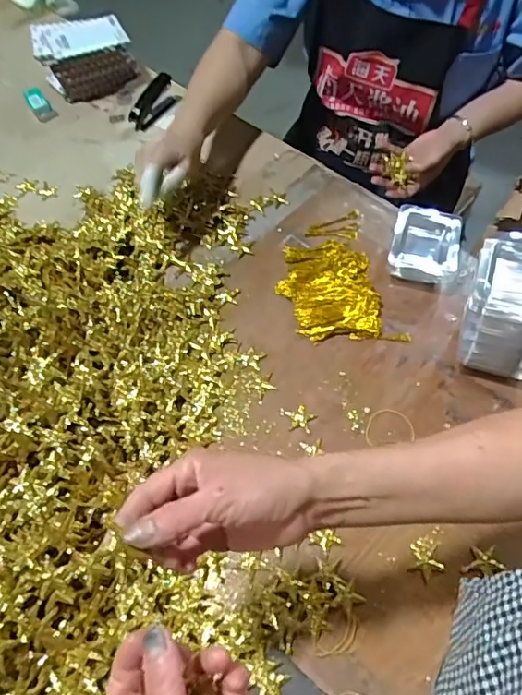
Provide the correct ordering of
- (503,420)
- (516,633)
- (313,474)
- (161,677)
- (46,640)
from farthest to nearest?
(46,640) > (503,420) > (313,474) > (161,677) > (516,633)

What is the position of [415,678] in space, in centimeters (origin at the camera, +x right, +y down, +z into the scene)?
(13.5, 29.0, 46.8)

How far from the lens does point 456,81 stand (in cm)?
84.1

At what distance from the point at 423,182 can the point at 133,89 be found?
0.534m

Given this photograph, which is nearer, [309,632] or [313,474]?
[313,474]

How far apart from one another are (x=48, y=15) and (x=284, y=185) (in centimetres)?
71.5

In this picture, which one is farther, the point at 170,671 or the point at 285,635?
the point at 285,635

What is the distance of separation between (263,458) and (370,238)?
1.607 feet

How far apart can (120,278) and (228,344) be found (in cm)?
16.5

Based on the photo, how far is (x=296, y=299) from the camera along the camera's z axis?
685mm

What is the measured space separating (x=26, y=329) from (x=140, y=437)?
0.161 meters

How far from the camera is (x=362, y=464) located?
0.344 m

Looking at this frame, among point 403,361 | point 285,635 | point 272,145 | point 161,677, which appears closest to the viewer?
point 161,677

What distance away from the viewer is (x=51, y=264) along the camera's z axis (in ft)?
2.172

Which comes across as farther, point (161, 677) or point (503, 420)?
point (503, 420)

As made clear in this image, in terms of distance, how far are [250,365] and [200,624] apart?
0.923 feet

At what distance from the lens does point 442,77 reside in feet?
2.792

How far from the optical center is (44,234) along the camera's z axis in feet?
2.380

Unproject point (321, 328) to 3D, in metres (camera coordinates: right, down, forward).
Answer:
(0.074, -0.024, 0.658)

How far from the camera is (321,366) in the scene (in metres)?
0.639

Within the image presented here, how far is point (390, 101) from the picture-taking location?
35.09 inches

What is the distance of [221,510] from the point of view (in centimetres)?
31.4

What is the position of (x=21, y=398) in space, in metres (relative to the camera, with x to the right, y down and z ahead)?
(-0.227, 0.048, 0.508)
